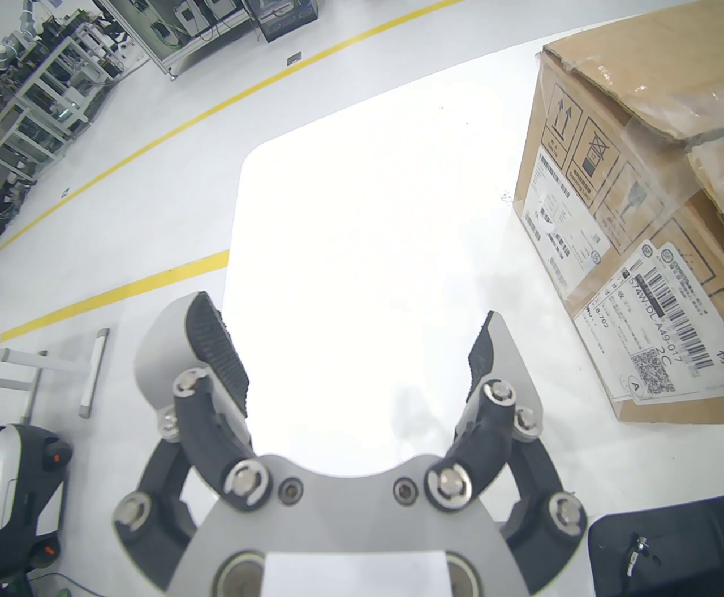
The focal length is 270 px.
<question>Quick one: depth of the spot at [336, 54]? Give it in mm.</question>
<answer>~1706 millimeters.</answer>
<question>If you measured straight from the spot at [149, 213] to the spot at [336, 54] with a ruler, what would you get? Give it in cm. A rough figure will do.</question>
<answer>~164 centimeters.</answer>
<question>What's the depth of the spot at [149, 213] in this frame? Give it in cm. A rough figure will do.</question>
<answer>~176 centimeters.</answer>
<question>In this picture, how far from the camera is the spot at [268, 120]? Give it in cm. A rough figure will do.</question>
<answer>~168 centimeters.</answer>
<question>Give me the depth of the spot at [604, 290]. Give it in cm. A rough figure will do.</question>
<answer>~19 centimeters.</answer>
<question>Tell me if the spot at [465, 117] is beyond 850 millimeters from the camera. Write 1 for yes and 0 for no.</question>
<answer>0</answer>
